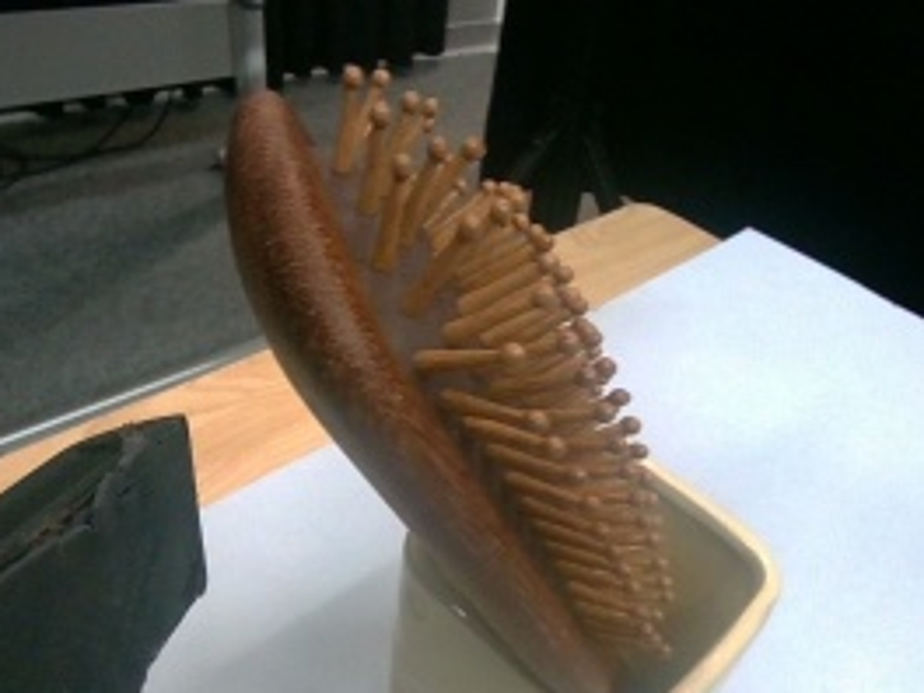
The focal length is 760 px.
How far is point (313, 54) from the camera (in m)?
2.146
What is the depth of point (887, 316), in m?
0.529
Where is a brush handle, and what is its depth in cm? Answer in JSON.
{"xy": [365, 400], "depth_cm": 8.8}
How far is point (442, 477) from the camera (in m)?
0.096
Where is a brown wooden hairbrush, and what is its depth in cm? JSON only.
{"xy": [418, 306], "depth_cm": 9.9}
